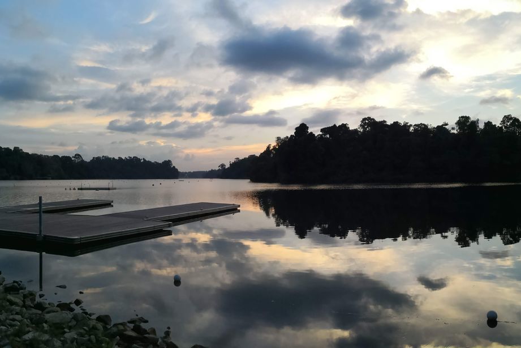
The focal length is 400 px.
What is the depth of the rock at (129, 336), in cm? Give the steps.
Opposite edges: (118, 336), (141, 336)
Physical size ≈ 31.9 cm
Apparent size = 141 − 118 = 23 px
Depth = focal length × physical size / apparent size = 400 × 31.9 / 23 = 554.8 cm
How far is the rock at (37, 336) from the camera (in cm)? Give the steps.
Opposite edges: (22, 336), (49, 336)
Physical size ≈ 33.9 cm
Apparent size = 49 − 22 = 27 px
Depth = focal length × physical size / apparent size = 400 × 33.9 / 27 = 502.2 cm
